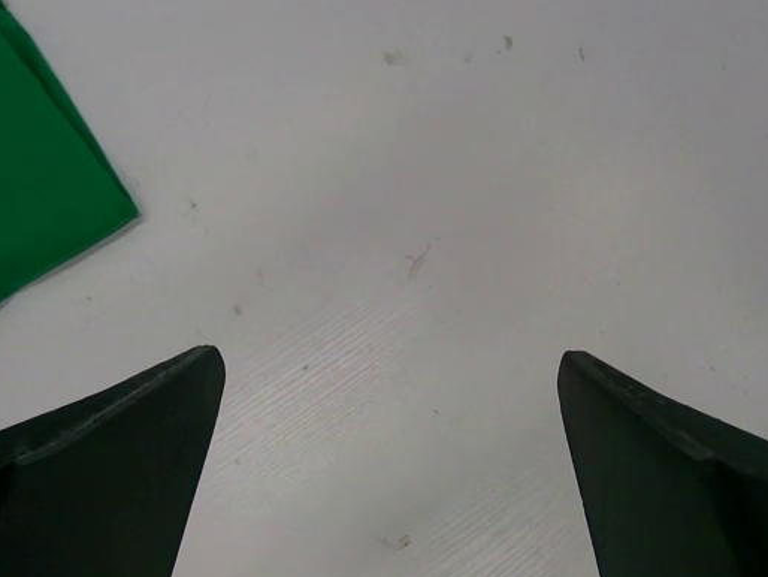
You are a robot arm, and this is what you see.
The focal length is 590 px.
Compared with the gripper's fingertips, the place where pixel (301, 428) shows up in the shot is lower.
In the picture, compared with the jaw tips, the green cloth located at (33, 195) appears higher.
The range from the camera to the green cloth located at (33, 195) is 0.398 m.
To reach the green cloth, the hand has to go left.
